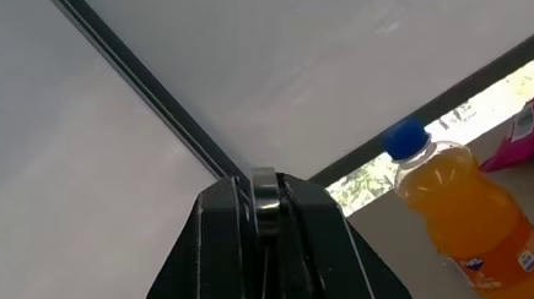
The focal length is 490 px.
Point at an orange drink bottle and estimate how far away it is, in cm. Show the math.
Location: (474, 233)
Edges: (436, 248), (502, 188)
Apparent size = √((502 − 436)² + (248 − 188)²) = 89 px
Physical size ≈ 5.8 cm
Distance from the camera = focal length × physical size / apparent size = 490 × 5.8 / 89 = 31.9 cm
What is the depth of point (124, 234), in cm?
90.6
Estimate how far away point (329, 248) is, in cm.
7.0
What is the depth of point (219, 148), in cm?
80.8
